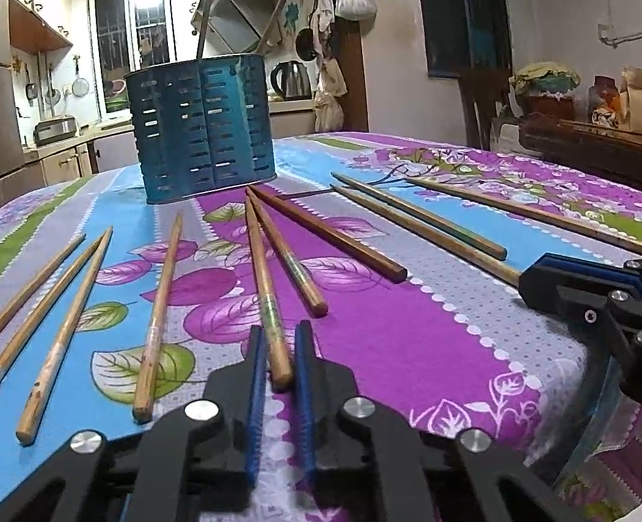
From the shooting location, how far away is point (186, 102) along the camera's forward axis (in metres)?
0.316

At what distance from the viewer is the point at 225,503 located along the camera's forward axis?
6.9cm

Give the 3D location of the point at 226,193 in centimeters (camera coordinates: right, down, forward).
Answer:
(-8.8, -6.3, 33.9)

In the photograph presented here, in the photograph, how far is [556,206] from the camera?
0.244m

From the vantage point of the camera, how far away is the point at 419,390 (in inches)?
4.08

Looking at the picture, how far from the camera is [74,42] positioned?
2.341 m

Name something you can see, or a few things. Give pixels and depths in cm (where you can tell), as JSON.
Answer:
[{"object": "blue slotted utensil holder", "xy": [206, 132], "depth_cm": 33.6}, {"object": "greenish worn band", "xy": [270, 315]}]

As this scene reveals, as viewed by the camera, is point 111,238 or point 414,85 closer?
point 111,238

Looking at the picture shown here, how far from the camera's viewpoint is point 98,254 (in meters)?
0.212

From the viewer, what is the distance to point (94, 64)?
2549 millimetres

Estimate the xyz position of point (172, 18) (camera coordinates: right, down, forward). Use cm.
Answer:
(-132.1, -225.2, 274.4)

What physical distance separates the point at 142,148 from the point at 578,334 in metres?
0.357

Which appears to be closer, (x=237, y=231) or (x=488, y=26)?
(x=237, y=231)

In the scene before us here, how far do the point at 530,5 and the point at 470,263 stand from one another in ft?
7.970

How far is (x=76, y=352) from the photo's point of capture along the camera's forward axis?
0.124 m

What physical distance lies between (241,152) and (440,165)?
0.211m

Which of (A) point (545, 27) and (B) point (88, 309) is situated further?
(A) point (545, 27)

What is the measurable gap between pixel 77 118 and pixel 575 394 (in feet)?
11.726
